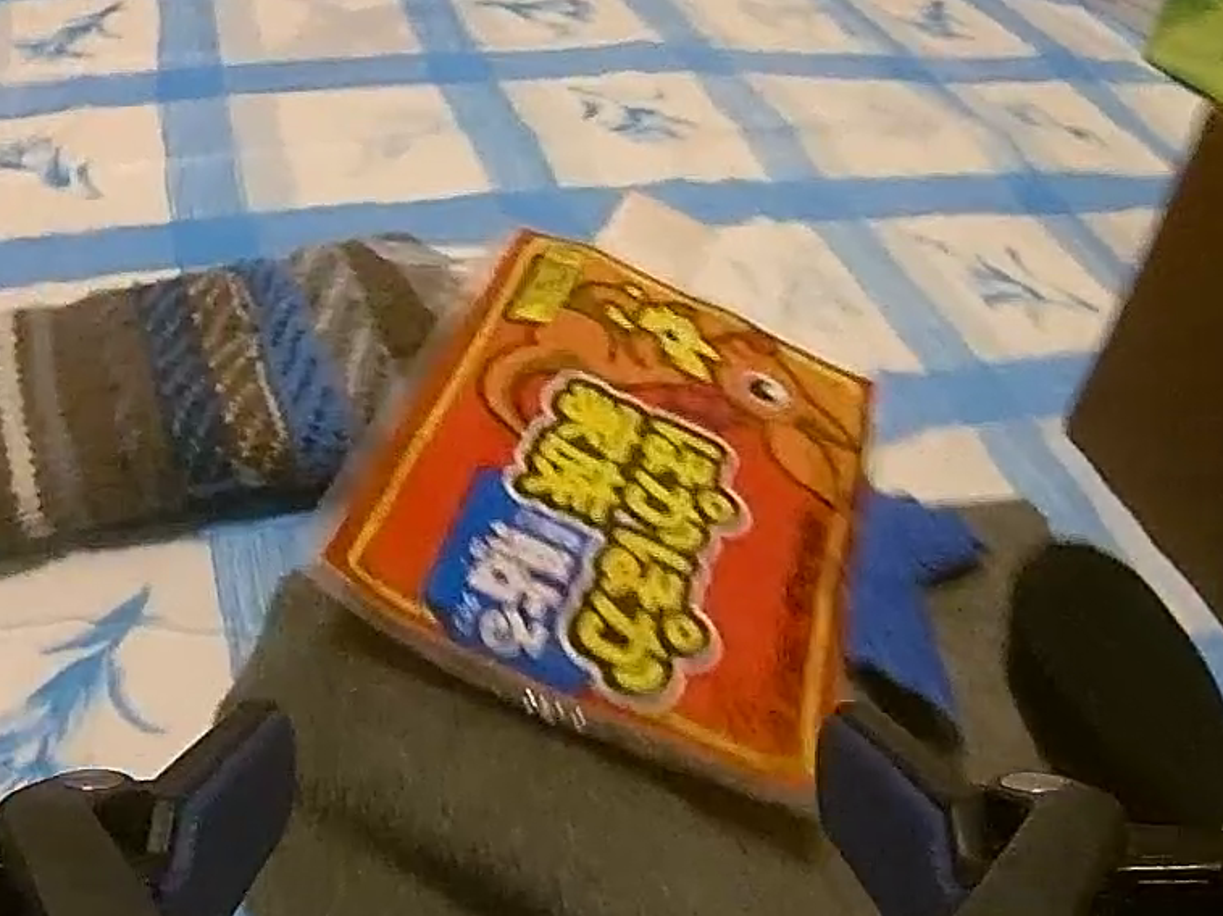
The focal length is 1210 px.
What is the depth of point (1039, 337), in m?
0.396
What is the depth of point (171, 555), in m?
0.279
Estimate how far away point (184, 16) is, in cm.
50.0
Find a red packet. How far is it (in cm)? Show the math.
Position in the image: (605, 502)
Opposite edges: (403, 403), (841, 613)
Span in pixels = √((841 - 403)² + (613 - 403)²) = 486 px
True span ≈ 10.2 cm
Depth = focal length · true span / span in pixels = 1210 · 10.2 / 486 = 25.4 cm
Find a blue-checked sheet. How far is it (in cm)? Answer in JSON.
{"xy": [104, 36], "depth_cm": 47.9}
